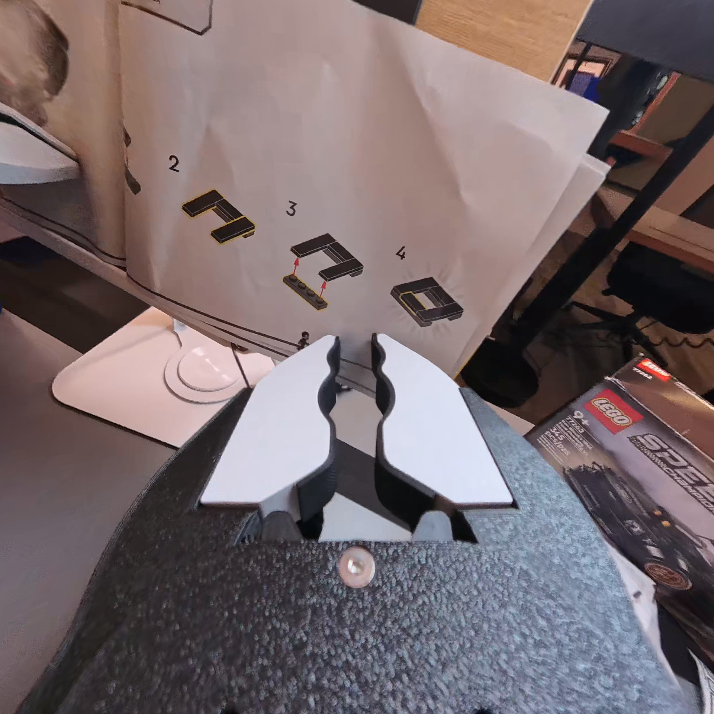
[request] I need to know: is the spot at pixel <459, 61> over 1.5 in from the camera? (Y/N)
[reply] Y
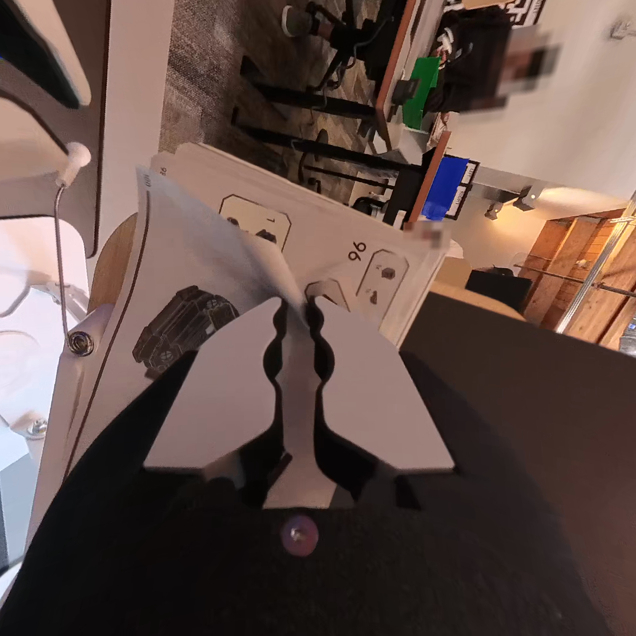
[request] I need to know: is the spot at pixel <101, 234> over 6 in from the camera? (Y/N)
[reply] Y
